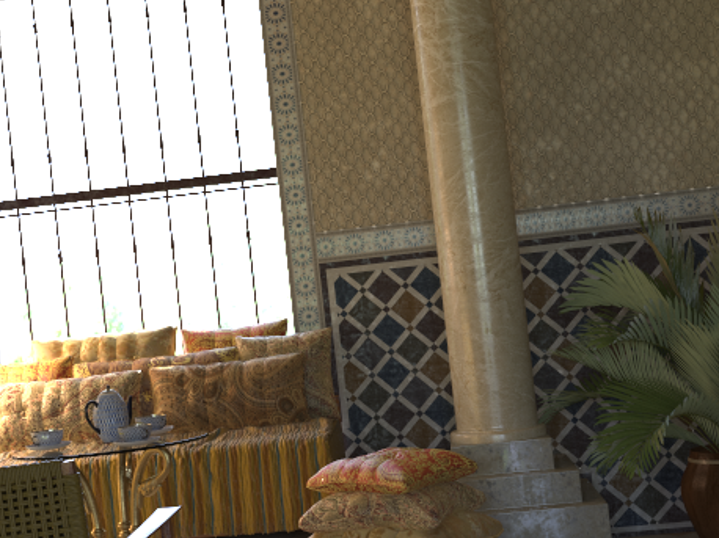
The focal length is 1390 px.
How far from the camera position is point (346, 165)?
35.4 feet

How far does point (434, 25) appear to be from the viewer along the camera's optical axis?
9864 mm

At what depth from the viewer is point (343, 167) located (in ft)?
35.4

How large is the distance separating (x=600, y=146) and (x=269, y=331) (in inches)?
113

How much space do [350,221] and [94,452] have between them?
409 centimetres

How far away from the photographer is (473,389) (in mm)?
9807

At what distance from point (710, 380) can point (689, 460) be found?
0.68 meters

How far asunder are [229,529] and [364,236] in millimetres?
2606

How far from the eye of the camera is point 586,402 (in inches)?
419

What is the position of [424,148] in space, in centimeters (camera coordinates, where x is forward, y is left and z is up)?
(1074, -49, 92)

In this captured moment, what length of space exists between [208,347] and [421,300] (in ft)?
5.50

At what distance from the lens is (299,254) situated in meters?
10.8

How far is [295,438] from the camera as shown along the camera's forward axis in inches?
374

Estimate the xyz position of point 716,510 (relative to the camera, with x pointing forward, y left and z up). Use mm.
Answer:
(9059, -2277, -1551)

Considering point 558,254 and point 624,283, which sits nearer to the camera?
point 624,283

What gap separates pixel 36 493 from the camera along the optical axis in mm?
4362

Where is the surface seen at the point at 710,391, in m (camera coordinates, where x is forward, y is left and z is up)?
(9.06, -2.23, -0.79)

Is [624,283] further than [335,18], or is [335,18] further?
[335,18]

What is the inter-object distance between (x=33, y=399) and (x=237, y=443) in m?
1.68

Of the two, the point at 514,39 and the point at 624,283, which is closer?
the point at 624,283

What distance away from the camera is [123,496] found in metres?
7.72
